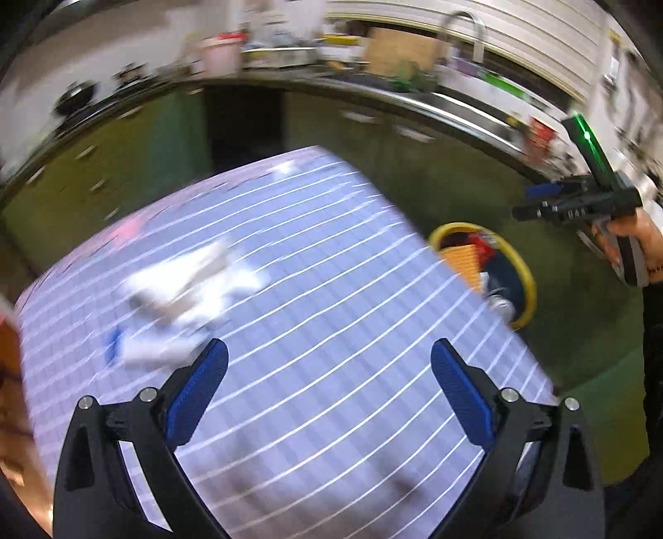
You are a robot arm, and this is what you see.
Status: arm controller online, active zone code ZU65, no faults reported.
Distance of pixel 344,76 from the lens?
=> 755mm
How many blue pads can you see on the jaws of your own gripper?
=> Two blue pads
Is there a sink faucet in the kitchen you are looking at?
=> Yes, there is a curved metal faucet at the back of the counter.
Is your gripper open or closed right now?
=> My gripper is open, with its two jaws well apart.
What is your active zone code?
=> The active zone code is ZU65.
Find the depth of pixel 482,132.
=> 497mm
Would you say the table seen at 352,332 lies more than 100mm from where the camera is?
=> yes
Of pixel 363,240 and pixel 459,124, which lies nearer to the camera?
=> pixel 363,240
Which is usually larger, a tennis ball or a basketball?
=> A basketball
